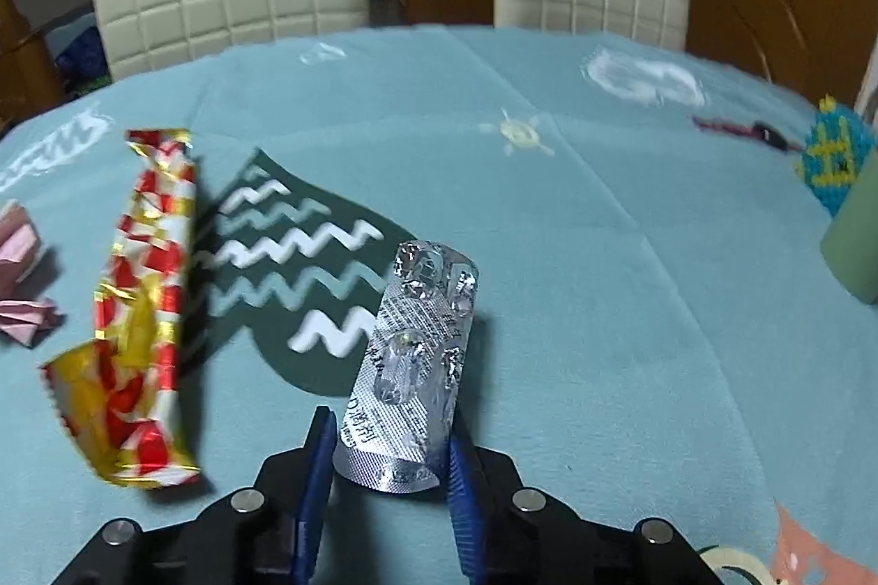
I need the width of the silver blister pack. [cm] Roughly is fine. Digits only. Answer: 3
Compare the silver blister pack with the red-and-gold wrapper: which one is closer to the camera? Answer: silver blister pack
